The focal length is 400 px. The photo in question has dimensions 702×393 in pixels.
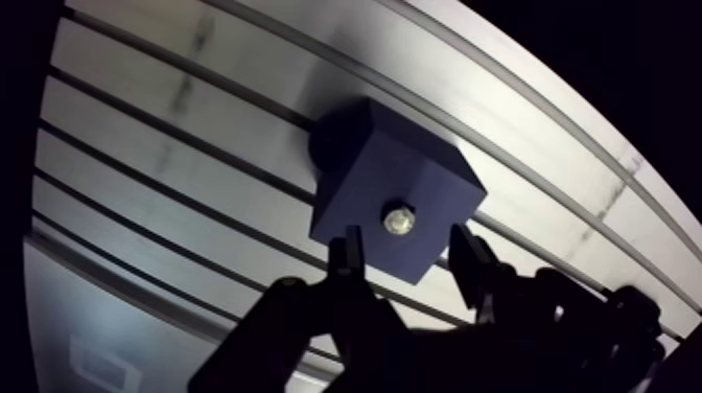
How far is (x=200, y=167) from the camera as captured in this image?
0.29 metres

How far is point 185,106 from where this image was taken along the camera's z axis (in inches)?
10.42

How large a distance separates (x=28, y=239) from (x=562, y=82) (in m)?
0.49

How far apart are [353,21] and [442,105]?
8.1 cm

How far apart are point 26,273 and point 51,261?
0.05 metres

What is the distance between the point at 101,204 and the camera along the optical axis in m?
0.31

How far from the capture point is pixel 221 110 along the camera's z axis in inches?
10.47

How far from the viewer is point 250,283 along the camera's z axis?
1.123 feet

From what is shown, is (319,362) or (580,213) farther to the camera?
(319,362)

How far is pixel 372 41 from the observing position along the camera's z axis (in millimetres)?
242

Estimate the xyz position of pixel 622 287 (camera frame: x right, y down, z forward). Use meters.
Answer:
(0.298, 0.091, 0.333)

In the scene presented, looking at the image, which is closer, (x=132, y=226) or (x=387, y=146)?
(x=387, y=146)

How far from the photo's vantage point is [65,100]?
26.2cm

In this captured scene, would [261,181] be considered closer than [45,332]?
Yes

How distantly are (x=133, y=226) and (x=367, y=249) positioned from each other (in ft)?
0.70

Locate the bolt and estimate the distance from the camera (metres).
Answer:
(399, 222), 0.218 metres

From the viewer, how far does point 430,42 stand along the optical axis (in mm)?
240

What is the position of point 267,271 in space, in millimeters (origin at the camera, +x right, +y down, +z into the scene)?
(-57, 59, 331)
